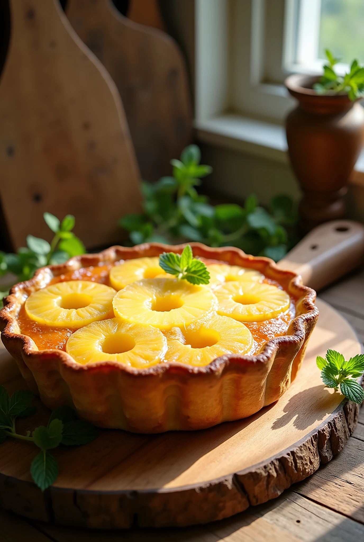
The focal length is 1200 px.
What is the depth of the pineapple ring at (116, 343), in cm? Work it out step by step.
Opposite edges: (68, 339), (167, 346)
True span ≈ 7.9 cm
Span in pixels = √((167 − 68)² + (346 − 339)²) = 99 px
Depth = focal length × true span / span in pixels = 1200 × 7.9 / 99 = 95.8 cm
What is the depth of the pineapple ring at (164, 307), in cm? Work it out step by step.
Opposite edges: (112, 303), (217, 303)
True span ≈ 8.7 cm
Span in pixels = 217 − 112 = 105 px
Depth = focal length × true span / span in pixels = 1200 × 8.7 / 105 = 99.4 cm
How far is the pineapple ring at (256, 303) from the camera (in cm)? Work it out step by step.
Opposite edges: (215, 295), (289, 298)
True span ≈ 6.2 cm
Span in pixels = √((289 − 215)² + (298 − 295)²) = 74 px
Depth = focal length × true span / span in pixels = 1200 × 6.2 / 74 = 100.5 cm
